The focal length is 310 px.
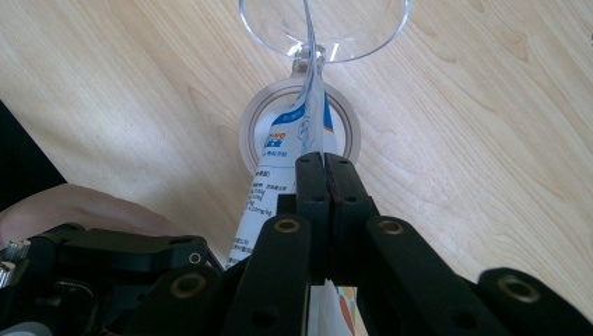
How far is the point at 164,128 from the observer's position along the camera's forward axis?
28.0cm

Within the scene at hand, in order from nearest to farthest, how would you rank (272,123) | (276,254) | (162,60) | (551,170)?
1. (276,254)
2. (272,123)
3. (162,60)
4. (551,170)

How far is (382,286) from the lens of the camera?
0.07 metres

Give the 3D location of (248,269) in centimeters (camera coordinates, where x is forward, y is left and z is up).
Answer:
(6.0, 0.9, -2.0)

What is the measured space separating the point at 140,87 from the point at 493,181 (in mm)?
351

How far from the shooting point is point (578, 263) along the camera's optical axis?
30.3cm

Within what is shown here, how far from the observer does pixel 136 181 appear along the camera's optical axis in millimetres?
276

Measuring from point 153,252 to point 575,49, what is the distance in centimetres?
42.2

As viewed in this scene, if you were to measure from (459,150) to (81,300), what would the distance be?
312 millimetres

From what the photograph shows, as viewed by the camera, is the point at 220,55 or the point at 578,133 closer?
the point at 220,55

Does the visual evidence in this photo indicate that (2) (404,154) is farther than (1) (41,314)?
Yes

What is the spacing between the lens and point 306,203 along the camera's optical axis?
82 millimetres

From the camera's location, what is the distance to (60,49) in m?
0.28

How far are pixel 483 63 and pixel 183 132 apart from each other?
301mm

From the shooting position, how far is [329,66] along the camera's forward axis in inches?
11.53

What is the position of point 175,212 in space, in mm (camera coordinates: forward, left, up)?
(278, 110, -41)

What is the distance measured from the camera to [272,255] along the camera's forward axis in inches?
2.52
